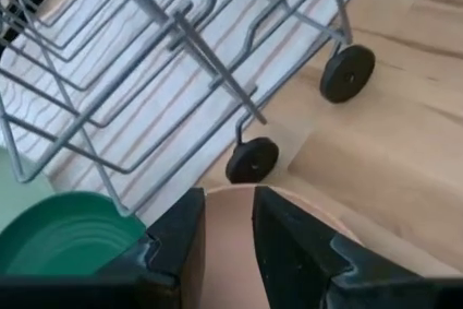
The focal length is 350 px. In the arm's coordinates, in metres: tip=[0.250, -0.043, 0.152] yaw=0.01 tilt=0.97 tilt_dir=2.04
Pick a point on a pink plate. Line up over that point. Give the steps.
Pink plate: at (224, 277)
Where the gripper would land: (351, 274)
Error right in the image ≈ -0.092 m
Error up in the image ≈ 0.004 m
Image right, in the arm's axes = (cos(yaw), sin(yaw)) = (cos(0.01), sin(0.01)) = (1.000, 0.010)
Image up, in the arm's axes = (-sin(yaw), cos(yaw)) = (-0.010, 1.000)
Move = error right × image right + error up × image up = -0.092 × (1.000, 0.010) + 0.004 × (-0.010, 1.000) = (-0.092, 0.003) m
Goal = tip + move = (0.250, -0.043) + (-0.092, 0.003) = (0.158, -0.040) m
Distance to move = √((-0.092)² + 0.003²) = 0.092 m
Lined up before the move (within 0.02 m)? 0.092 ≥ 0.02, so no
